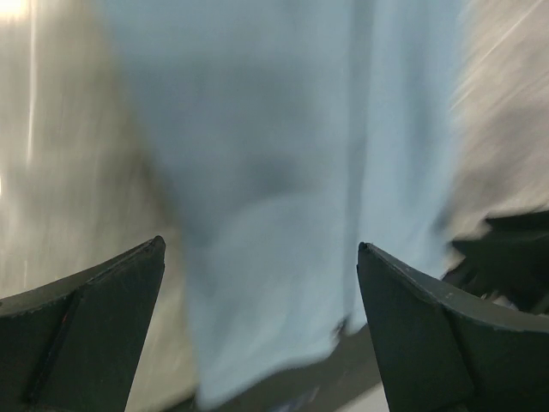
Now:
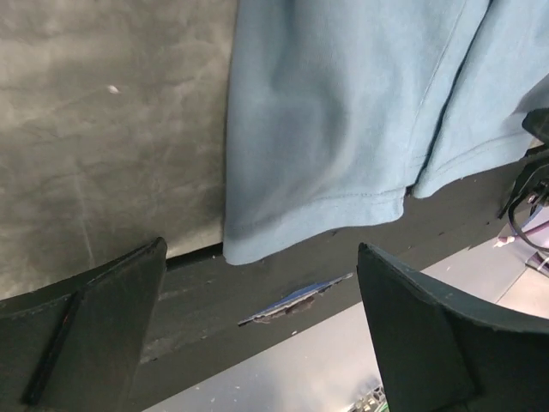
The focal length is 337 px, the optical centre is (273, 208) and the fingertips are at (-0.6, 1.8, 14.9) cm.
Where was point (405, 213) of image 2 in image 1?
[339, 348]
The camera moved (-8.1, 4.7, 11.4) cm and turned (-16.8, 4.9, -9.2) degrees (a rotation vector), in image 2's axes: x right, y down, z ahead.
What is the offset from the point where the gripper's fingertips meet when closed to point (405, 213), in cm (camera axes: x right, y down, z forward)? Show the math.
Match in image 1: (339, 348)
Lens distortion: small
With the camera's turn undone = (339, 348) rotated by (16.8, -4.9, 9.2) degrees = (292, 247)
Parallax in x = 292 − 405 = -113 px
Pixels from centre = 292 − 273 = 19 px
Depth = (focal length × move right − pixels from centre × move ahead) / parallax = (337 × (-8.1) − 19 × 11.4) / (-113) = (-2729.7 − 216.6) / (-113) = -2946.3 / (-113) = 26.1 cm
Right of the camera = (x − centre x) × depth / focal length = (405 − 273) × 26.1 / 337 = 10.2 cm
Down from the camera = (y − centre y) × depth / focal length = (213 − 208) × 26.1 / 337 = 0.4 cm
From the fingertips = (right, down, depth) − fingertips = (10.2, 0.4, 26.1) − (-0.6, 1.8, 14.9) = (10.8, -1.4, 11.2) cm
Between the fingers? no
